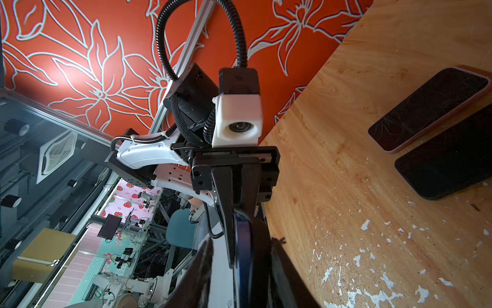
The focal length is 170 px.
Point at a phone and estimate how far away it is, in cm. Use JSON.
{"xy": [431, 106], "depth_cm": 28.5}
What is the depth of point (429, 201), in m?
0.25
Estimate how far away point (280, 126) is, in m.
0.69
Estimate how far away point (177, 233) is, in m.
1.62
